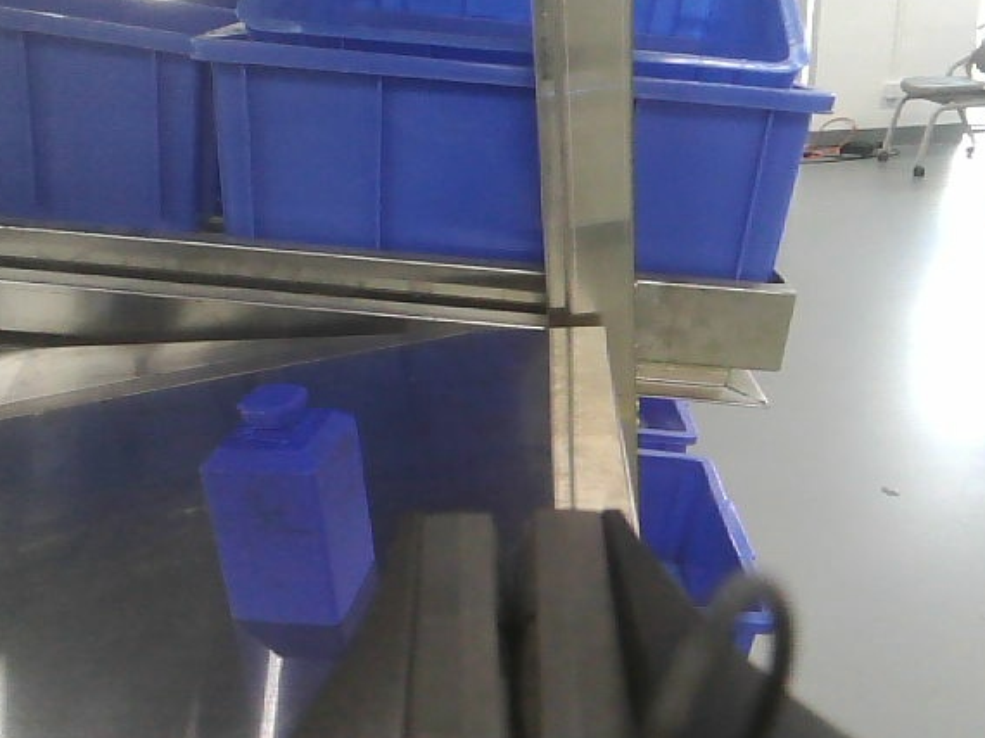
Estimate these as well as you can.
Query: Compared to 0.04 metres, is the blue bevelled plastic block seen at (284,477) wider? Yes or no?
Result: Yes
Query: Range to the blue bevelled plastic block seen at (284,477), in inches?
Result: About 11.9 inches
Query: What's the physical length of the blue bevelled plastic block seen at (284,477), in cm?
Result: About 9.2 centimetres
